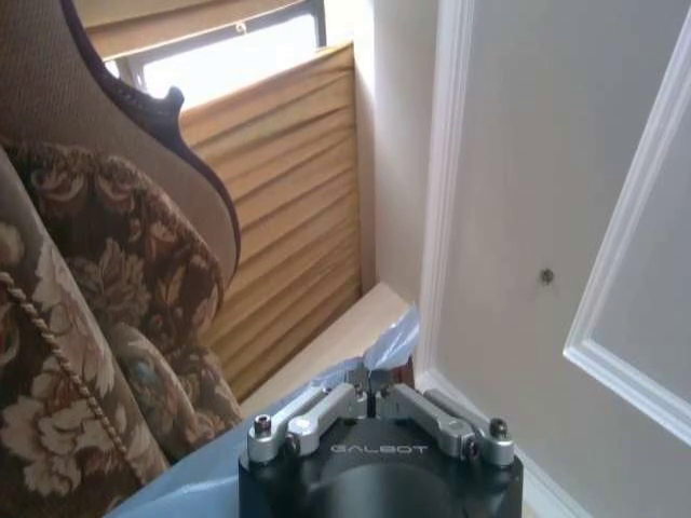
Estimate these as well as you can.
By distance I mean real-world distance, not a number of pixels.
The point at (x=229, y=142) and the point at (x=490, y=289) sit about 1.991 meters from each other.
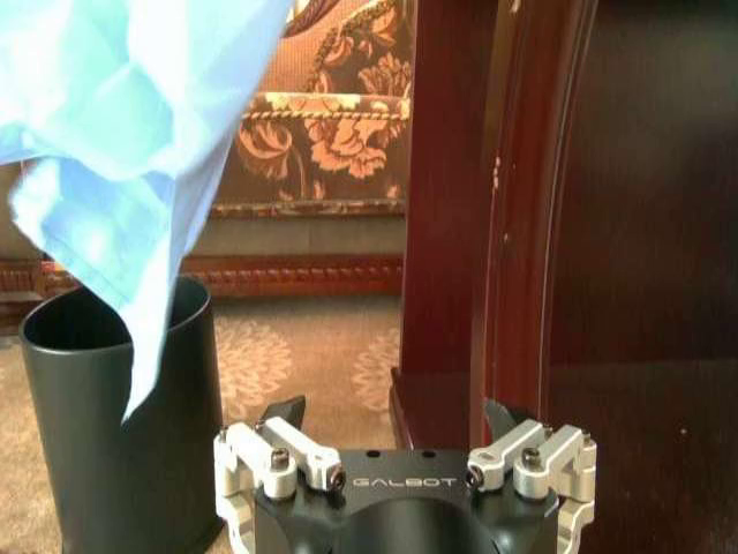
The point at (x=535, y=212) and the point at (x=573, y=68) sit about 0.094 meters from each other.
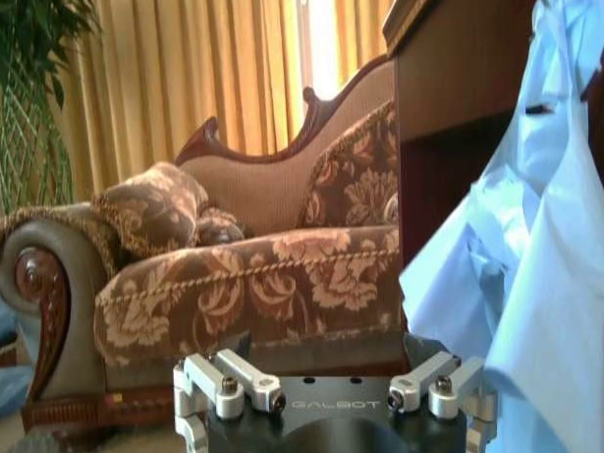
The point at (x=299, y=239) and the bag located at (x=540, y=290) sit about 0.854 meters from each other.
